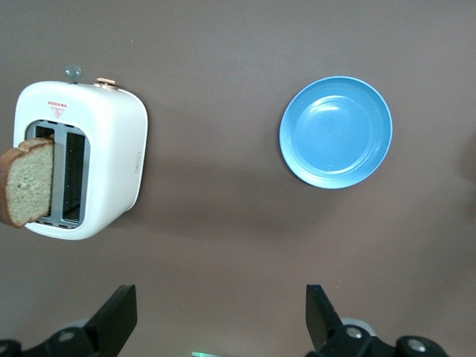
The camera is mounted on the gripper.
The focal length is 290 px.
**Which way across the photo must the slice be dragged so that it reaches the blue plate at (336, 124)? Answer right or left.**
Right.

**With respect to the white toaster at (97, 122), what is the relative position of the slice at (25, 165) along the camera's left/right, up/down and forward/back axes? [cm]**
7.4 cm left, then 5.9 cm down, then 2.8 cm back.

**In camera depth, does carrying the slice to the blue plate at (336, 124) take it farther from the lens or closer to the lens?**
Farther.

